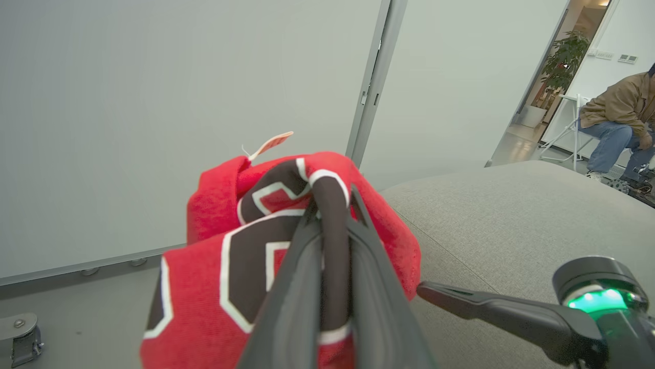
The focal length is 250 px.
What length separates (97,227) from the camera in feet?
1.626

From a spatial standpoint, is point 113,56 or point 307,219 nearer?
point 307,219

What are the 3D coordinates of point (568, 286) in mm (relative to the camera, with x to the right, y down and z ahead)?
(145, 67, 144)

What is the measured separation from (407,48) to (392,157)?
0.360 metres

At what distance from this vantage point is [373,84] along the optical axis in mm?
714

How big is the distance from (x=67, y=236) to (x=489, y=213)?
84.3 cm

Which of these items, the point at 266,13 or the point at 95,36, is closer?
the point at 95,36

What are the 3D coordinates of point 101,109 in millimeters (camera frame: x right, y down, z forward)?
(-392, -113, 413)

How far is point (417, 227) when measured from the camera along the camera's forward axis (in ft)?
1.522

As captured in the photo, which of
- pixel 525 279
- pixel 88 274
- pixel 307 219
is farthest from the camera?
pixel 88 274

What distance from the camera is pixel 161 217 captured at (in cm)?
56.2

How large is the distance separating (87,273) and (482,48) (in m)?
1.372

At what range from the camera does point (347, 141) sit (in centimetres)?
75.9

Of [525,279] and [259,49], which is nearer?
[525,279]

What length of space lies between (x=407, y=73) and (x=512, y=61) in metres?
0.633

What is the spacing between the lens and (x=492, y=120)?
3.875 ft

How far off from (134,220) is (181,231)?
10.5 cm

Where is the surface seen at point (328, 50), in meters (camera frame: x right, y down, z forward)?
(0.000, -0.295, 0.591)

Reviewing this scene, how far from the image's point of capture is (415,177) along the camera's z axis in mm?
1064

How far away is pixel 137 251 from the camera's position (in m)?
0.568

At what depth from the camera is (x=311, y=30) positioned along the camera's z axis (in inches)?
21.50

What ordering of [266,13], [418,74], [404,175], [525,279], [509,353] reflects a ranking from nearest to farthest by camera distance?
1. [509,353]
2. [525,279]
3. [266,13]
4. [418,74]
5. [404,175]

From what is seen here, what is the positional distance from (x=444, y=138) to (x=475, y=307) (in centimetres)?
103.1
